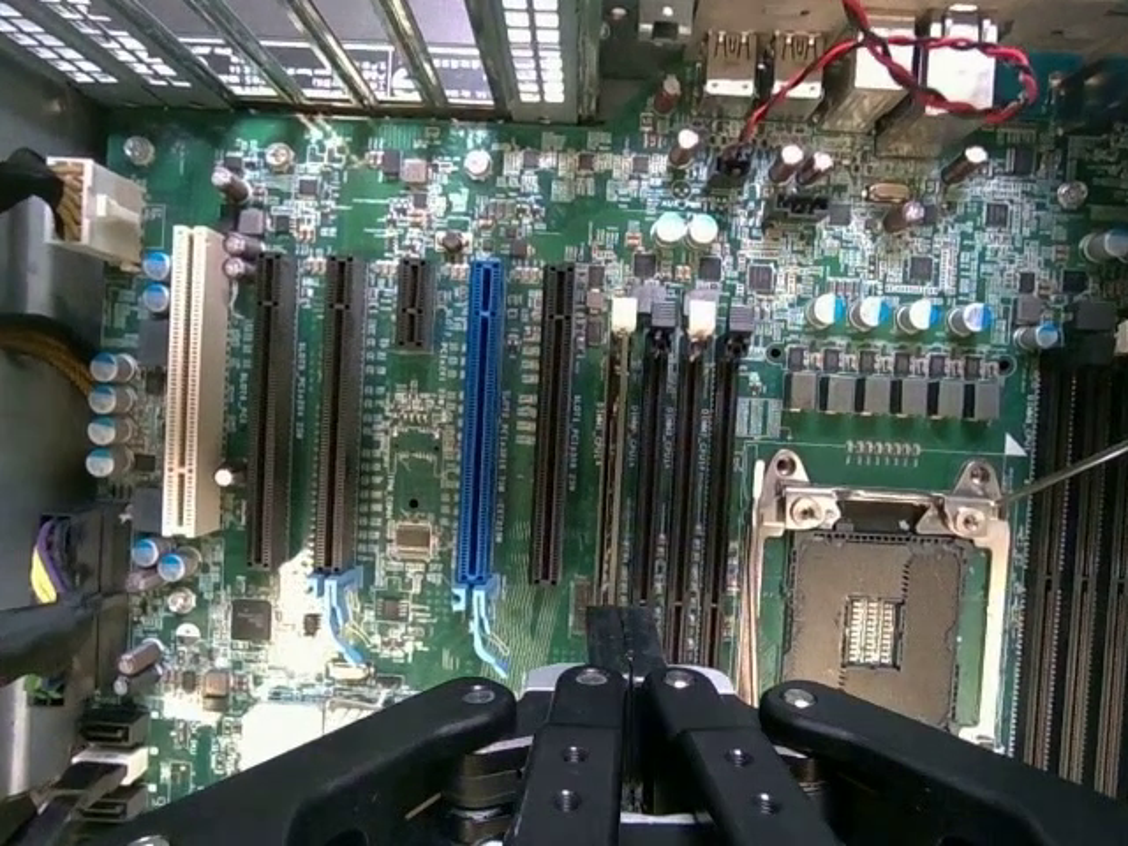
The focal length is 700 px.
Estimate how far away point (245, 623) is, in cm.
20.2
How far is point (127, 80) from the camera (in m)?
0.184
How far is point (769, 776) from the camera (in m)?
0.082
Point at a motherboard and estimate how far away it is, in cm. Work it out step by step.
Position in the image: (490, 379)
Opposite edges: (97, 459), (1037, 426)
Size in pixels = √((1037 - 97)² + (459 - 426)²) = 941 px
Actual size ≈ 26.8 cm
Depth = focal length · actual size / size in pixels = 700 · 26.8 / 941 = 19.9 cm
